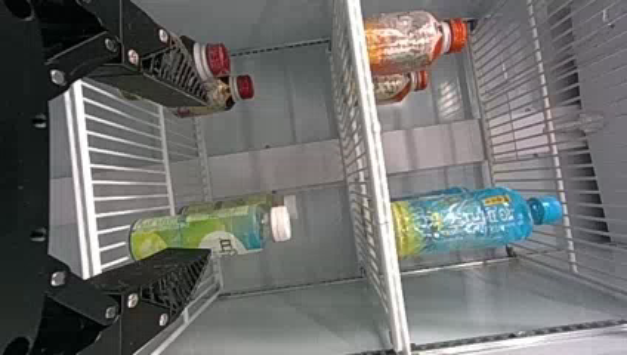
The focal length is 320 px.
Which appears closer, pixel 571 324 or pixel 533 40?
pixel 571 324

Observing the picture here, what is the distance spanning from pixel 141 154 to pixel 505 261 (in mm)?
720

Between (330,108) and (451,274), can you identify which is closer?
(451,274)

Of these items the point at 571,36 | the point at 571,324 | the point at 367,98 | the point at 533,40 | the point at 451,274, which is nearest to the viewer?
the point at 367,98

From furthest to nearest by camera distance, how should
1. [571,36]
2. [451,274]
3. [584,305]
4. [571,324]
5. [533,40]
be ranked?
[571,36] → [451,274] → [533,40] → [584,305] → [571,324]

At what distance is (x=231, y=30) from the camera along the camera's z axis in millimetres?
538

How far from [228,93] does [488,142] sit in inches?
19.35

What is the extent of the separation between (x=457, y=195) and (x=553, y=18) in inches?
21.01

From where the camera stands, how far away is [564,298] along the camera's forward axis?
40.8 cm

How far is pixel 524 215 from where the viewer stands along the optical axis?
346mm

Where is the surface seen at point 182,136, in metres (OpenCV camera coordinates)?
(-0.270, -0.078, 0.637)

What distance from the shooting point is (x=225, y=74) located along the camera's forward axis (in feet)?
1.282

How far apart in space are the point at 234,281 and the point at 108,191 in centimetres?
30.1

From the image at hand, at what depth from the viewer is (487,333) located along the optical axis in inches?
13.64

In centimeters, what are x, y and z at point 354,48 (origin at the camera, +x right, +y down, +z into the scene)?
(3.4, -12.2, 30.4)

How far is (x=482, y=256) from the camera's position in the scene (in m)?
0.619

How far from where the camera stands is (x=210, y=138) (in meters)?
0.659

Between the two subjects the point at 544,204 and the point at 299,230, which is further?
the point at 299,230

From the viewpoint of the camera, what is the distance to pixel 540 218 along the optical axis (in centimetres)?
35.8

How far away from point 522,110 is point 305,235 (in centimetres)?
48.7

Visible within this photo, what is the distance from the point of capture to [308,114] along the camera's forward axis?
0.656 m

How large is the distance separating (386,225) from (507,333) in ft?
0.609

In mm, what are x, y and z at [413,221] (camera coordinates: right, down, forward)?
(103, 49, 348)
